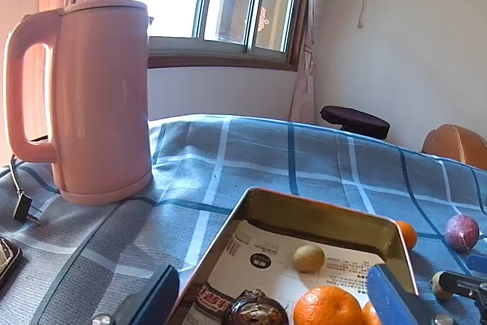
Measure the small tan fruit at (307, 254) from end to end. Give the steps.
Real span ≈ 2.6 cm
Edge pixels: (306, 244), (311, 273)
Span in the image = √((311 - 306)² + (273 - 244)²) = 29 px
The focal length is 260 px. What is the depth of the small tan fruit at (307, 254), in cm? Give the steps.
Distance = focal length × real span / span in the image = 260 × 2.6 / 29 = 23.3 cm
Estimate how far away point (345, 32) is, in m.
2.148
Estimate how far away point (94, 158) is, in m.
0.243
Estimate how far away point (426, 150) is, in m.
1.829
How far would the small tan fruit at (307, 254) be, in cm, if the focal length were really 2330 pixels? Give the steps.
Distance = focal length × real span / span in the image = 2330 × 2.6 / 29 = 208.9 cm
